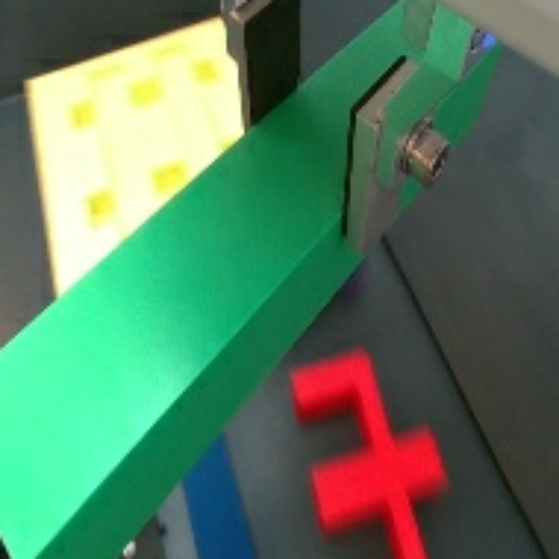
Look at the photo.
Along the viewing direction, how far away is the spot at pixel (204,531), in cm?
33.4
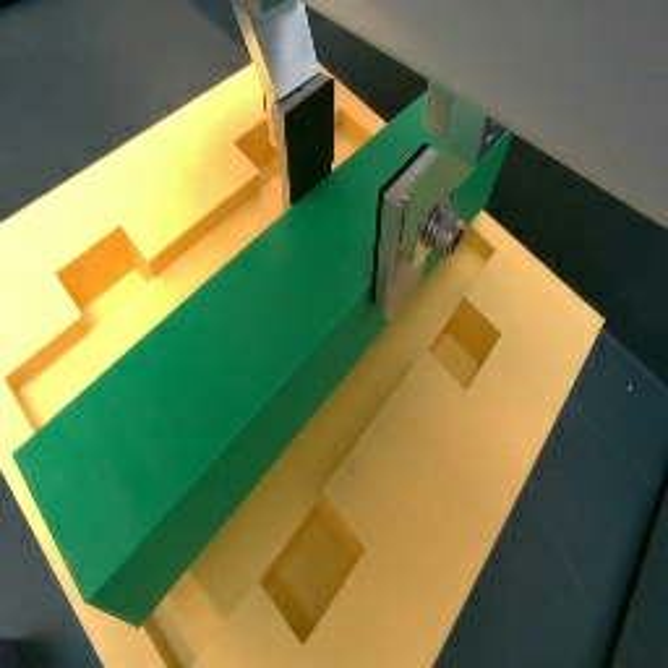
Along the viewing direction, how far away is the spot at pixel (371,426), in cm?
17.1
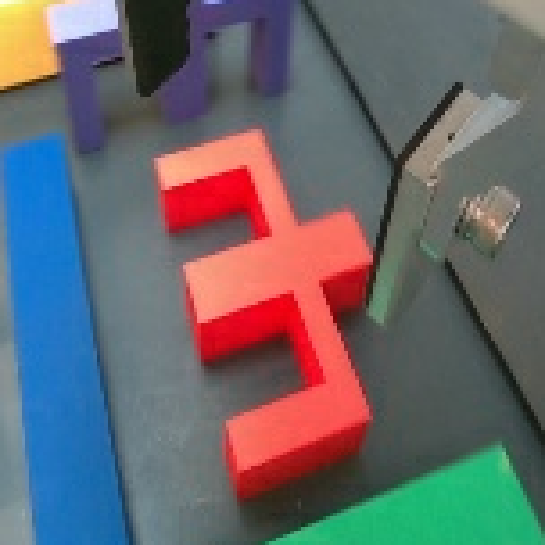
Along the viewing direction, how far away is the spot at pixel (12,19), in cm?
37.0
